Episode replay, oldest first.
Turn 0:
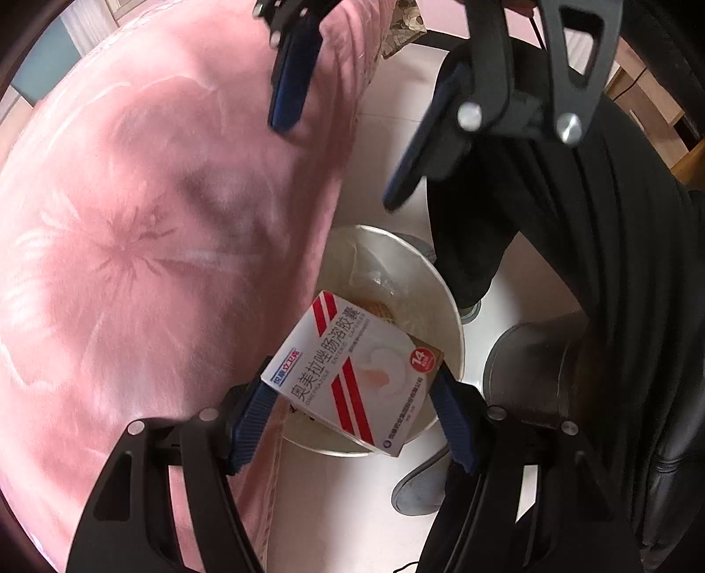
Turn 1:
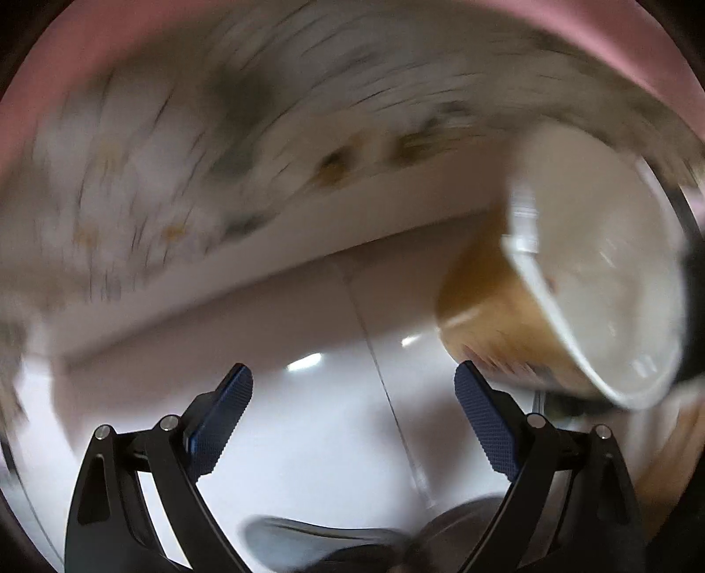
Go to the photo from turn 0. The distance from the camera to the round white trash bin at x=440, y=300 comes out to 30 cm.
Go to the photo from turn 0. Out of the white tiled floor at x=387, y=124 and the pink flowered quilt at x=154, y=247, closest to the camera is the pink flowered quilt.
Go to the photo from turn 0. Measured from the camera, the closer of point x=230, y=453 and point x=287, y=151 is point x=230, y=453.
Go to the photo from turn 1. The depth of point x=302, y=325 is 25 cm.
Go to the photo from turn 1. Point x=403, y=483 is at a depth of 23 cm.
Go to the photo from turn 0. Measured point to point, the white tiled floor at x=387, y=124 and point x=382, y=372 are 81 cm apart.
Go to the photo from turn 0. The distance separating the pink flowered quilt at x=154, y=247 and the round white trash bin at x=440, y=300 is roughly 28 cm.
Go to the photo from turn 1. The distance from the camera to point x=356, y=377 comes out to 24 cm.
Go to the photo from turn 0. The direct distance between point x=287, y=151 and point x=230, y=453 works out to 13 cm.
